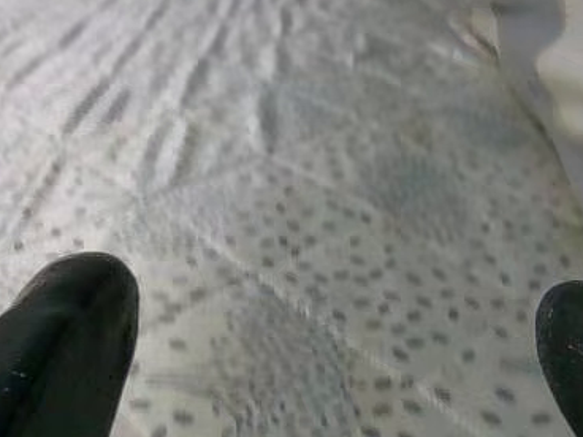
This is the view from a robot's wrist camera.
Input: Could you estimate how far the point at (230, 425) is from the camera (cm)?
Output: 25.2 cm.
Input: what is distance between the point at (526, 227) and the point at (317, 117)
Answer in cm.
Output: Straight line: 19.1 cm.
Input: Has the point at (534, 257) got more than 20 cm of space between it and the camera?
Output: Yes
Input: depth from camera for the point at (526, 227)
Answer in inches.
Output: It's 15.3 in away.
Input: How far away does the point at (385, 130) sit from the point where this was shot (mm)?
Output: Approximately 495 mm.
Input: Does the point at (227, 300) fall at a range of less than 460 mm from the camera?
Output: Yes
